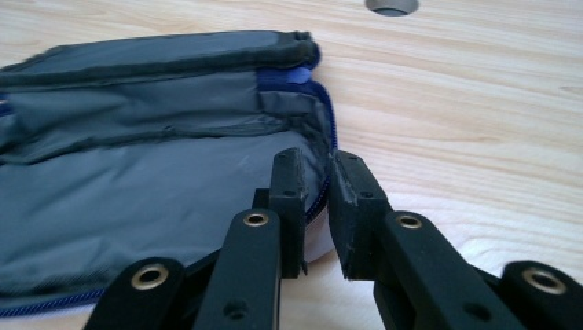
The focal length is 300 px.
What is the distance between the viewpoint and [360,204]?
7.5 cm

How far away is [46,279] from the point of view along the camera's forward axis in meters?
0.125

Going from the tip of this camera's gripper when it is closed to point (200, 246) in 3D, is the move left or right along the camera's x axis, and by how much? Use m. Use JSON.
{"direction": "left", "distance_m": 0.049}

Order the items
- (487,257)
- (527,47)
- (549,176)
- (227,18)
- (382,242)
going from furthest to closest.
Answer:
1. (227,18)
2. (527,47)
3. (549,176)
4. (487,257)
5. (382,242)

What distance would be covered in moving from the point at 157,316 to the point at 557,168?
0.687 ft

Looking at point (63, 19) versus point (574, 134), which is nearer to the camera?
point (574, 134)

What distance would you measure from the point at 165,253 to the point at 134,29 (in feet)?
0.805

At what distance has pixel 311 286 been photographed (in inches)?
5.40

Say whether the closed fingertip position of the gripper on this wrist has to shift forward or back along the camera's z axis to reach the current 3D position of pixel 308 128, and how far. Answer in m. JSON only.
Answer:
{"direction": "forward", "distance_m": 0.066}

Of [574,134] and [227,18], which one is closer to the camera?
[574,134]

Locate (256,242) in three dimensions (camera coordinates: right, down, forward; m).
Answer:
(-0.007, 0.017, 0.063)

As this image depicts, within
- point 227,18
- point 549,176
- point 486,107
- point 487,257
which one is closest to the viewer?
point 487,257

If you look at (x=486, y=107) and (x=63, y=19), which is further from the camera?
(x=63, y=19)

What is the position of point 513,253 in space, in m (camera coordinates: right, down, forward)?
(0.106, 0.042, 0.141)

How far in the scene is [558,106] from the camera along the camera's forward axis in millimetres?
194

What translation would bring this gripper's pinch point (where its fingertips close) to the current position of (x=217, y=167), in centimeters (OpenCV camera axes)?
(-4.9, -0.5, 5.4)

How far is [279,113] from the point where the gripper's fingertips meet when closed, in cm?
8.0

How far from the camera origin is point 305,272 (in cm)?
13.0

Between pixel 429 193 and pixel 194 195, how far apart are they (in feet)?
0.413

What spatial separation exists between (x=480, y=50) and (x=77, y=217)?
295 mm

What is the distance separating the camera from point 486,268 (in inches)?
5.40

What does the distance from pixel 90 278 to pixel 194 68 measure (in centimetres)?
11.9

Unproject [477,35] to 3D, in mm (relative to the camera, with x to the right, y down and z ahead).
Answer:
(154, -107, 245)

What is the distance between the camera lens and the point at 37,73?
182mm

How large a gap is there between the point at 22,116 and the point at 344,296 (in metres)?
0.210

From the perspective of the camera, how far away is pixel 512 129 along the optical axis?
0.605 ft

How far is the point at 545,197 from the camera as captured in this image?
15.7 cm
